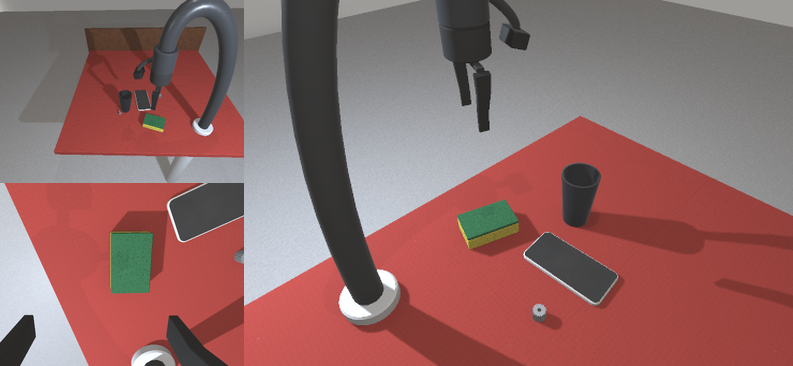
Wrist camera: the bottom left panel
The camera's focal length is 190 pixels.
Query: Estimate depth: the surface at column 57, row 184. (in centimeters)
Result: 28.5
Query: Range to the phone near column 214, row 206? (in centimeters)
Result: 31.4
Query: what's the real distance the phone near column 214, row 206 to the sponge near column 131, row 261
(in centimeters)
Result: 16.2
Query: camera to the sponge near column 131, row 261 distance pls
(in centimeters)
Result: 30.3
